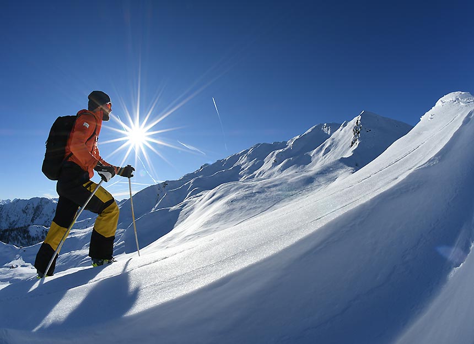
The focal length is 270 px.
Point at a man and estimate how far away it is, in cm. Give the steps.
Location: (84, 186)
Edge pixels: (51, 274), (99, 91)
Span in the image = sqrt((99 - 51)**2 + (274 - 91)**2) = 189 px
True span ~ 166.7 cm
Depth = focal length * true span / span in the image = 270 * 166.7 / 189 = 238.1 cm
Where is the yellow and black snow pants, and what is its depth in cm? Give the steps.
Location: (68, 210)
Edge pixels: (51, 275), (87, 174)
Span in the image = sqrt((87 - 51)**2 + (275 - 174)**2) = 107 px
True span ~ 94.4 cm
Depth = focal length * true span / span in the image = 270 * 94.4 / 107 = 238.2 cm
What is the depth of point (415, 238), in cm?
127.4
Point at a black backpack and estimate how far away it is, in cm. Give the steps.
Location: (58, 146)
Edge pixels: (48, 178), (68, 115)
Span in the image = sqrt((68 - 48)**2 + (178 - 115)**2) = 66 px
True span ~ 56.1 cm
Depth = focal length * true span / span in the image = 270 * 56.1 / 66 = 229.5 cm
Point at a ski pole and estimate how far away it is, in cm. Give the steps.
Location: (70, 228)
Edge pixels: (42, 277), (102, 179)
Span in the image = sqrt((102 - 42)**2 + (277 - 179)**2) = 115 px
True span ~ 97.4 cm
Depth = focal length * true span / span in the image = 270 * 97.4 / 115 = 228.7 cm
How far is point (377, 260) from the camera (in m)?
1.218
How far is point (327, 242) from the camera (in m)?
1.285
